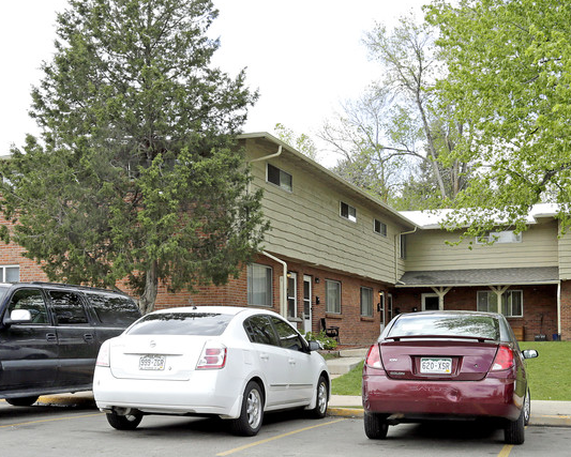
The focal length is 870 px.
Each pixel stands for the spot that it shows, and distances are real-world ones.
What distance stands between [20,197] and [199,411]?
30.9ft

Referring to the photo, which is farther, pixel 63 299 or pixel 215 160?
pixel 215 160

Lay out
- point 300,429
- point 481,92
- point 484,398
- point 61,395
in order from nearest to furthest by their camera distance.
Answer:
point 484,398, point 300,429, point 61,395, point 481,92

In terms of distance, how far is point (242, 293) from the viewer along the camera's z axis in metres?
21.8

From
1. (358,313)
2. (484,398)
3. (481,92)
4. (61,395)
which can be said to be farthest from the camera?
(358,313)

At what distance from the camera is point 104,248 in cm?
1844

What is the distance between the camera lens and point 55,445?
9.58 metres

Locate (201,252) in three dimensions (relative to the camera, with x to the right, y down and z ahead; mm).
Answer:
(-1755, 497, 18565)

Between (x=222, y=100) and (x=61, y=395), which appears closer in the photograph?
(x=61, y=395)

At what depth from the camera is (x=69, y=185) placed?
17572 mm

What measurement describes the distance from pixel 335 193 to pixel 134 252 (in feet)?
42.0

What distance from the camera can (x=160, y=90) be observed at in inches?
708

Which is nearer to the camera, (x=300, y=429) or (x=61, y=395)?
(x=300, y=429)

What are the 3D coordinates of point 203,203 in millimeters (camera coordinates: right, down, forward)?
(-1706, -512, 18277)

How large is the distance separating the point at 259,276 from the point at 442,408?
47.2ft

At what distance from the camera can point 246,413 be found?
409 inches

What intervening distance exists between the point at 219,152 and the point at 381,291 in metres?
20.9

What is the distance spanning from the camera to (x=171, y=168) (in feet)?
61.6

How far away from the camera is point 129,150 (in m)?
18.6

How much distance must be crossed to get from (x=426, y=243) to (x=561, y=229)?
18827 millimetres

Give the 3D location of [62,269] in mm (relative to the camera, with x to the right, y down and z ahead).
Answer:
(-4621, 846, 18475)

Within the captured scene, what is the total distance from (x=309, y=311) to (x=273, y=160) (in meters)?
6.04

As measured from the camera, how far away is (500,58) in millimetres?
18337
